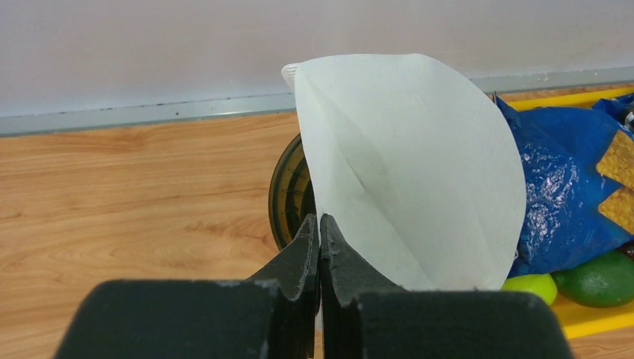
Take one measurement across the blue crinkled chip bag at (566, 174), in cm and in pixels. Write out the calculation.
Real span ~ 15.2 cm
Endpoints: (565, 108), (569, 268)
Span in pixels = sqrt((569 - 565)**2 + (268 - 108)**2) = 160 px
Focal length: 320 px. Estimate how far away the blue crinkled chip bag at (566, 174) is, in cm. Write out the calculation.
Depth = focal length * real span / span in pixels = 320 * 15.2 / 160 = 30.4 cm
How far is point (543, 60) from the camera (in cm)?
43.1
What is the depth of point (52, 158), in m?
0.37
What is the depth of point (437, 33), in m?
0.35
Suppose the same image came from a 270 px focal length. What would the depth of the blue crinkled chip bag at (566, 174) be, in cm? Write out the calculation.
Depth = focal length * real span / span in pixels = 270 * 15.2 / 160 = 25.6 cm
